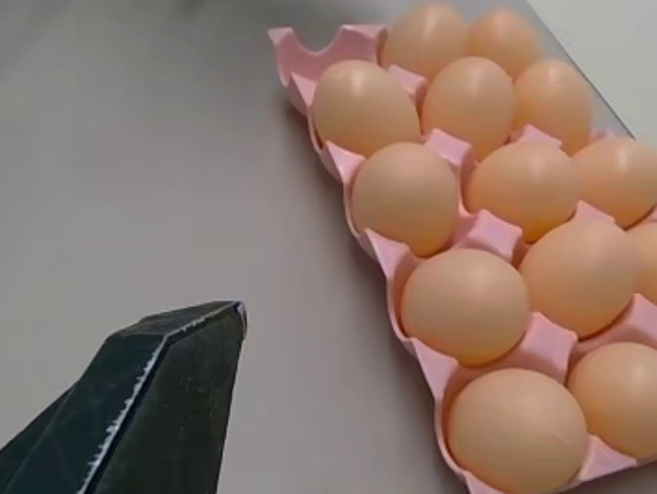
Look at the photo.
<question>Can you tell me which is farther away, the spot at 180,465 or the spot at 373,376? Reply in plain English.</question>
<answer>The more distant is the spot at 373,376.</answer>
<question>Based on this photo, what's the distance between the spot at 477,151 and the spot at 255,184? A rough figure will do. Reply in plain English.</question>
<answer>I'd say 9cm.</answer>
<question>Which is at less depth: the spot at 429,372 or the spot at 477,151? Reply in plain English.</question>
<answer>The spot at 429,372 sits closer.</answer>
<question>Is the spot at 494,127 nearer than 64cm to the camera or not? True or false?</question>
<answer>True.</answer>
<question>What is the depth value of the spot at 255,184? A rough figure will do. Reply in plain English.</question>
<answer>31cm.</answer>
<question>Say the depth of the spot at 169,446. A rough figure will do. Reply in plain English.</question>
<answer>7cm from the camera.</answer>
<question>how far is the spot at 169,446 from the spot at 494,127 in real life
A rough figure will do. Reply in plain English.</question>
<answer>It's about 25cm.</answer>
